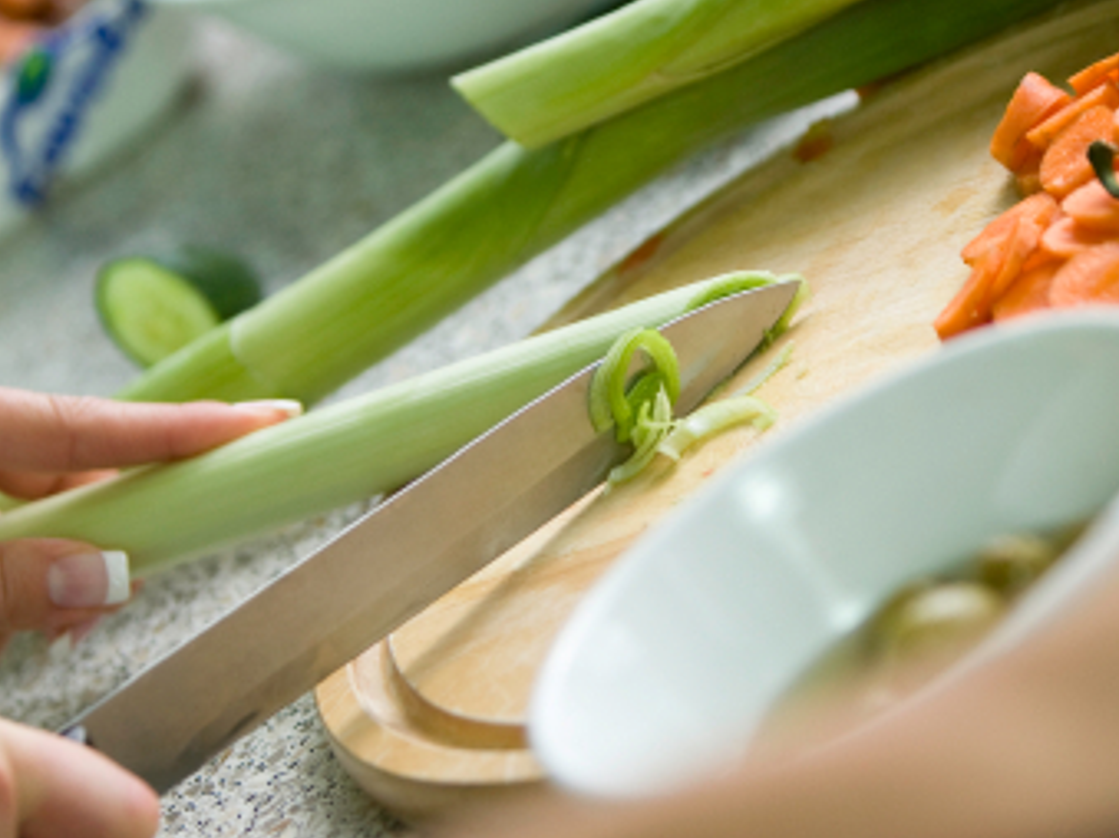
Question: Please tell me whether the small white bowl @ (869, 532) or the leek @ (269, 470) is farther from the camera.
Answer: leek

